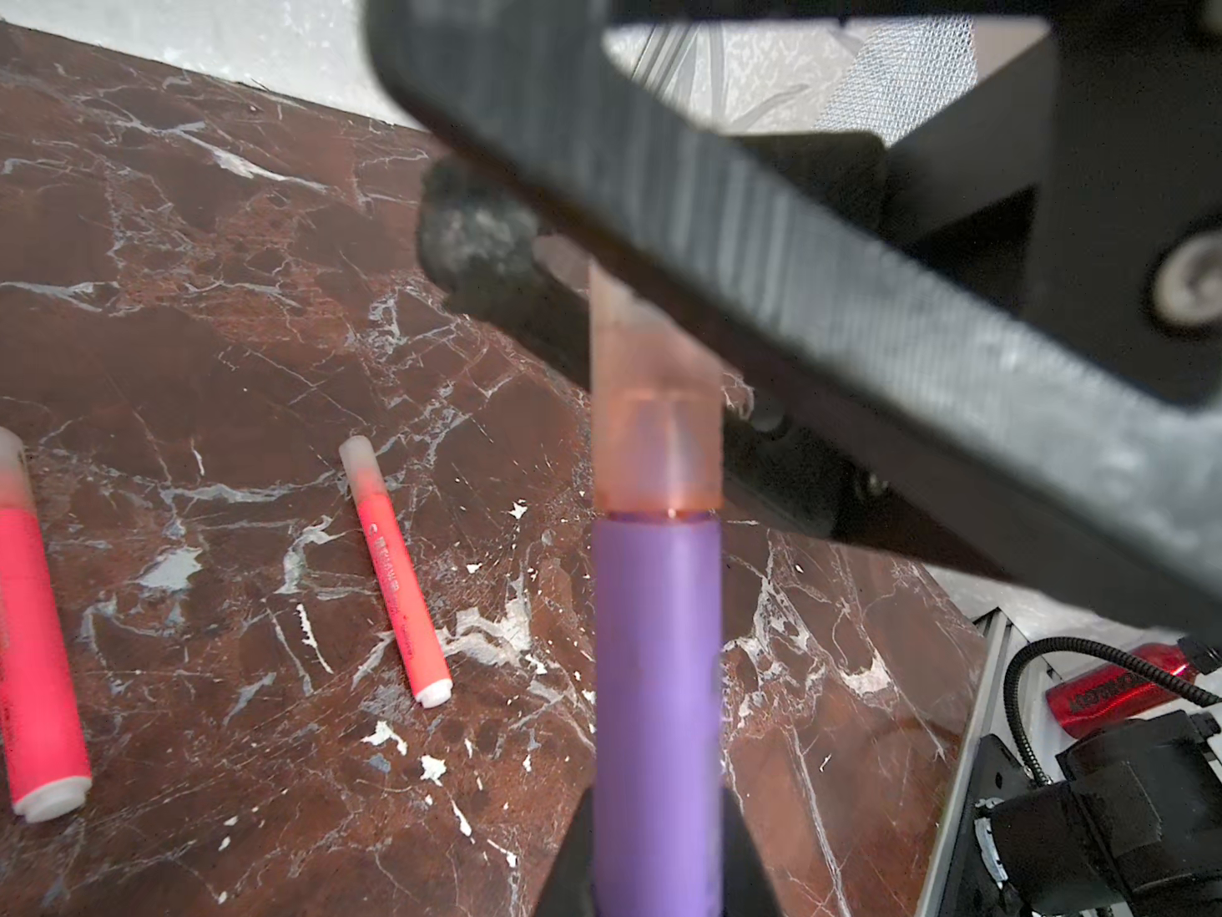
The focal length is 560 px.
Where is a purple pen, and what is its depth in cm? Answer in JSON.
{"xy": [661, 662], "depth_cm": 5.9}
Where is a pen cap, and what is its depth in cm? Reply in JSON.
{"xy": [5, 485], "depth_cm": 19.6}
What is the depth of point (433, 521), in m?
0.297
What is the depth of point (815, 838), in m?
0.313
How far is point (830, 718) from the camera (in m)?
0.379
